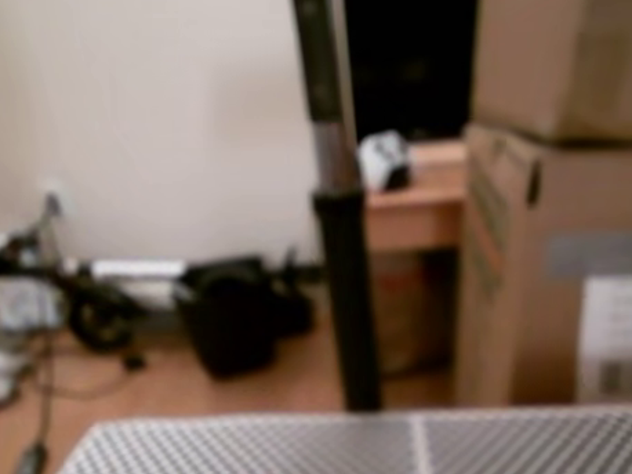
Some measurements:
The actual distance between the point at <14, 40> and the point at <489, 259> is close to one hundred twenty-one centimetres.
From the point at <48, 216> to the point at <75, 7> it is fifty-four centimetres.
The depth of the point at <111, 33> is one hundred sixteen centimetres.
Between the point at <301, 467> and the point at <489, 259>, the object deeper in the scene is the point at <489, 259>.
Of the point at <48, 216> and the point at <75, 7>, the more remote from the camera is the point at <48, 216>.
